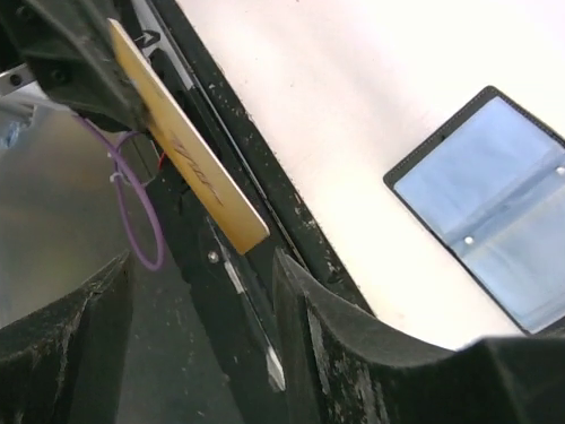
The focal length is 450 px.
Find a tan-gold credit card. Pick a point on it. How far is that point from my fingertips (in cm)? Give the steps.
Where the fingertips would meet: at (203, 264), depth ≈ 14.9 cm
Tan-gold credit card: at (236, 217), depth ≈ 15.3 cm
Ahead = object depth - fingertip depth = 15.3 - 14.9 = 0.4 cm
Right of the fingertips ≈ 1.1 cm
Down from the fingertips ≈ -1.6 cm
Distance = √(ahead² + right² + down²) = √(0.4² + 1.1² + (-1.6)²) = 2.0 cm
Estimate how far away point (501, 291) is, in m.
0.298
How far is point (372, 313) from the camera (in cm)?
35.7
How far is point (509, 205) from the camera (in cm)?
30.2
